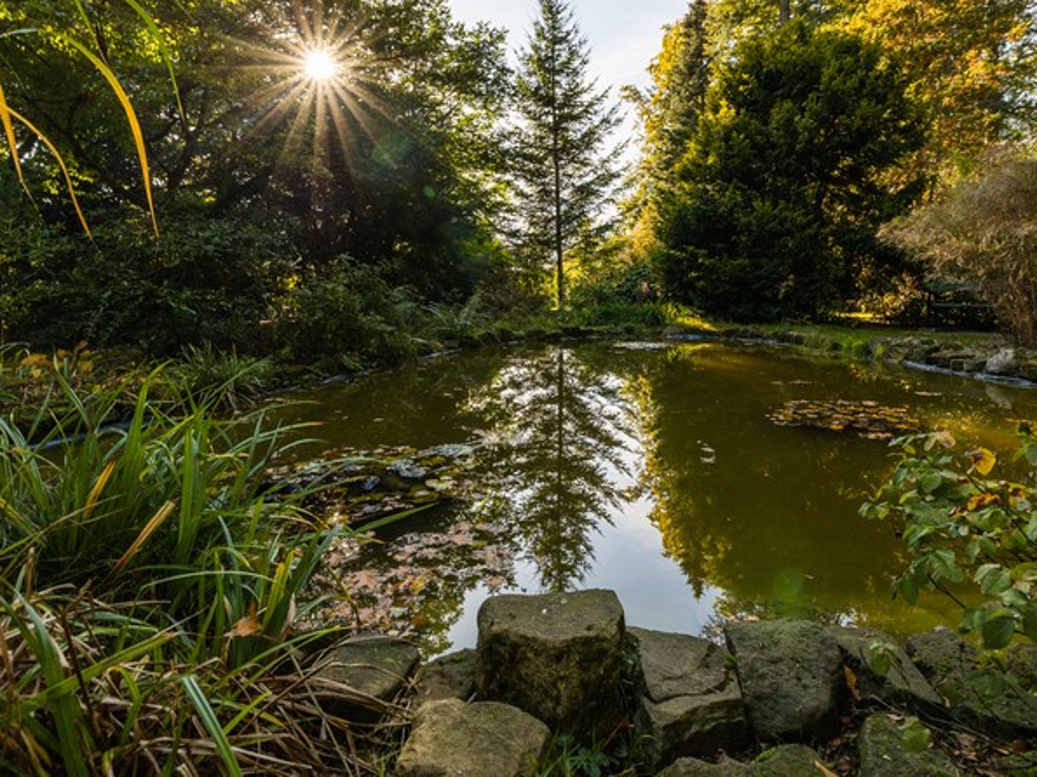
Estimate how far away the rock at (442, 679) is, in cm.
173.1
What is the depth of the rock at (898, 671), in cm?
162.0
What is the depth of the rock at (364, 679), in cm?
159.3
